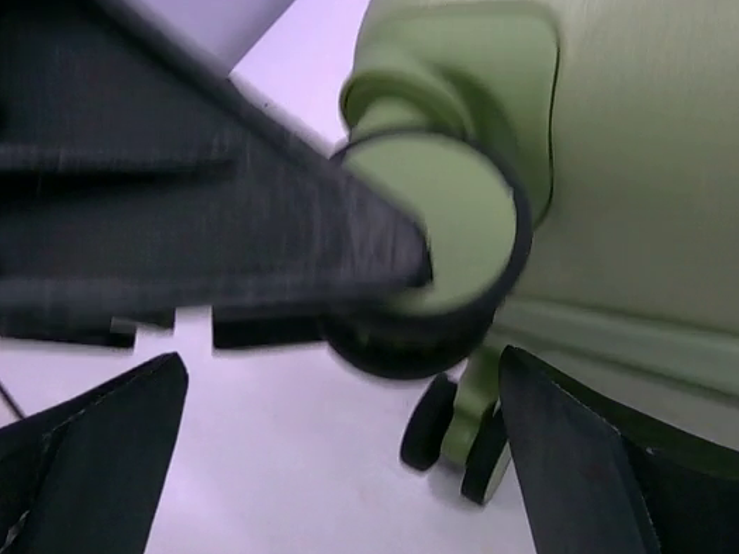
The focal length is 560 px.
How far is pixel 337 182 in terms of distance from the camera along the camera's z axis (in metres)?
0.092

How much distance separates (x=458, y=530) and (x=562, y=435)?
0.718ft

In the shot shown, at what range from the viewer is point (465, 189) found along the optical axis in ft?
0.390

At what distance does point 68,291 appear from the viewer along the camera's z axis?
0.285 ft

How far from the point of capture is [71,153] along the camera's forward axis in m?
0.094

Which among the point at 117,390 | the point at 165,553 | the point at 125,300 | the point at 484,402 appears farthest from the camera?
the point at 165,553

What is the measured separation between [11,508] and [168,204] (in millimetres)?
51

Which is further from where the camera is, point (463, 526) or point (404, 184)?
point (463, 526)

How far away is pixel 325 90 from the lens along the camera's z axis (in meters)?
0.568

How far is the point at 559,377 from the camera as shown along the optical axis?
4.72 inches

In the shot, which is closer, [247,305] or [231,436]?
[247,305]

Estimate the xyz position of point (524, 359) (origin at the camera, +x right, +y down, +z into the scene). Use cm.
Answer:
(3.8, 2.0, 13.6)

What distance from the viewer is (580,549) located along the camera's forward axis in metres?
0.096

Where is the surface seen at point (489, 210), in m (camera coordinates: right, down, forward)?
(0.025, -0.014, 0.116)

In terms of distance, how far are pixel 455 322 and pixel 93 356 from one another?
1.496ft

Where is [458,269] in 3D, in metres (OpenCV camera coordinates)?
(0.018, -0.002, 0.113)

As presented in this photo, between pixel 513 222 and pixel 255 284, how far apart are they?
0.181ft

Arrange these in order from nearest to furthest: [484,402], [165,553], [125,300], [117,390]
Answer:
[125,300]
[117,390]
[484,402]
[165,553]

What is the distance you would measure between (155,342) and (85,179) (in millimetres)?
398

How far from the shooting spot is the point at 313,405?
0.372 meters

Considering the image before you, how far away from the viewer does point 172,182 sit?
0.095 metres

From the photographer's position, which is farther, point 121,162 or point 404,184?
point 404,184
